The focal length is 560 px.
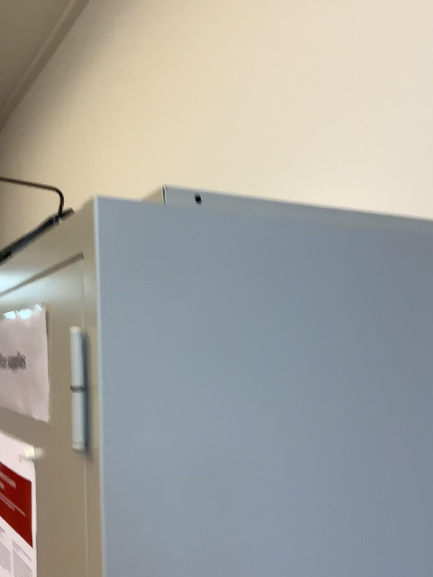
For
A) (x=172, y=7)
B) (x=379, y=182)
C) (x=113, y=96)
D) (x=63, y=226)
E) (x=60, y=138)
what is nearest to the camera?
(x=63, y=226)

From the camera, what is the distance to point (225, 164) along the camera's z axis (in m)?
1.23

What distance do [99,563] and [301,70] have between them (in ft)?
2.89

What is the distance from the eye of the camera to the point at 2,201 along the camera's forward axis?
2.99 m

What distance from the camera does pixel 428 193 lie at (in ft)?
2.60

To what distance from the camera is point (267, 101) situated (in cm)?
110

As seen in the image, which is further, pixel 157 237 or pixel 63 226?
pixel 63 226

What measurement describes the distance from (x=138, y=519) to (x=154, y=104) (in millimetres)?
1300

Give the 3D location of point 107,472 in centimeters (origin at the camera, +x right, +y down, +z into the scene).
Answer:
(-8, 14, 41)

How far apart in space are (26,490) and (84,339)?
25 cm

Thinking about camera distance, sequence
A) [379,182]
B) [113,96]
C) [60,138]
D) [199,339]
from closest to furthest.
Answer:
[199,339], [379,182], [113,96], [60,138]

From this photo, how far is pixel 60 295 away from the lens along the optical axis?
0.50 meters

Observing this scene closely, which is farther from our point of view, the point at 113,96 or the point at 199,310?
the point at 113,96

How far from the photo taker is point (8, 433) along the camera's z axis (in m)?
0.64

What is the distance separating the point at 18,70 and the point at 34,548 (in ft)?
8.08

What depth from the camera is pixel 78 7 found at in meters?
2.04

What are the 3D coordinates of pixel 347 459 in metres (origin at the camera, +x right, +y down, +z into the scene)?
(0.12, 0.16, 0.52)

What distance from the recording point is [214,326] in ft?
1.52

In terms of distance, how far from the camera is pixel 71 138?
6.92 ft

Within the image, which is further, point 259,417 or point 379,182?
point 379,182

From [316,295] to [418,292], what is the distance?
0.49 ft

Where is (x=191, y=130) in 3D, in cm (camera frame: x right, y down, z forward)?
(-6, -38, 135)

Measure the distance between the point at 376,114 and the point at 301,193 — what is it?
198 millimetres
